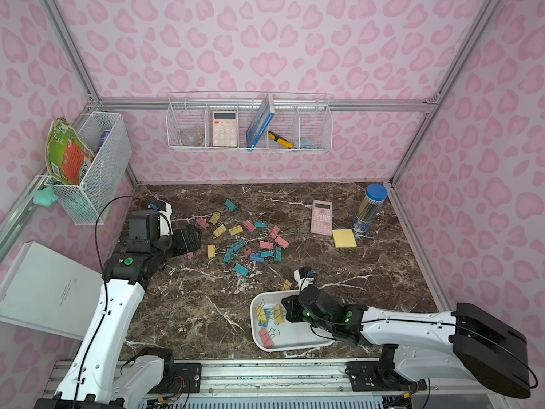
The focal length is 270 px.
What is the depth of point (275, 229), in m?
1.05
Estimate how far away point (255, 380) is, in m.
0.76
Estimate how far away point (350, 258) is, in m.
0.99
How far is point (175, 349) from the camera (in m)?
0.80
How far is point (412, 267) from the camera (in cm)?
96.2
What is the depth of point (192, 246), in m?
0.69
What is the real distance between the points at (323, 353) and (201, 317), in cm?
38.0
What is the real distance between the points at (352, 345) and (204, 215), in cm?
71.2
